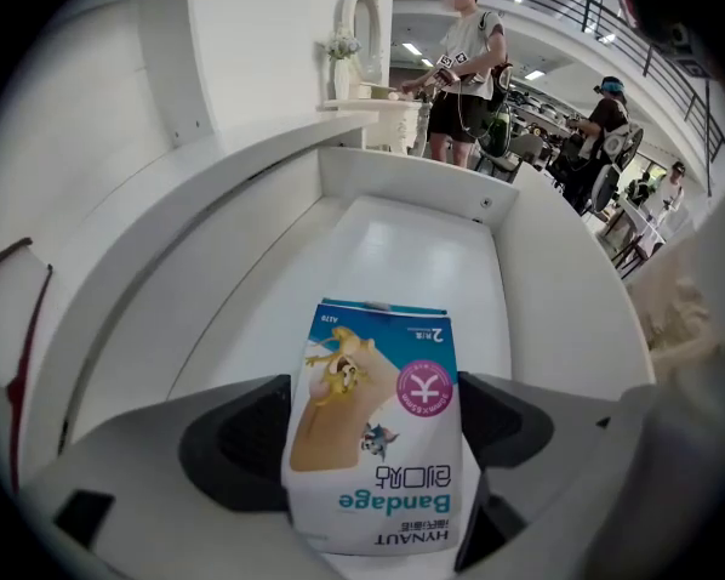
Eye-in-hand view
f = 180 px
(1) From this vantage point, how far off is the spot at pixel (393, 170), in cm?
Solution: 21.8 cm
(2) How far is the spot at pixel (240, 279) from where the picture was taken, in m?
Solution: 0.181 m
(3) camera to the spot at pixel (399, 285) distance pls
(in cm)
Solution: 16.0 cm
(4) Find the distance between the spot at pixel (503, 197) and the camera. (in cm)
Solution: 18.4 cm
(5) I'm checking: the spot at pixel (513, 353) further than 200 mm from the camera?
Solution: no
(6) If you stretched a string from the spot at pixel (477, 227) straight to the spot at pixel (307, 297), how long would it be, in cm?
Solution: 23.3 cm
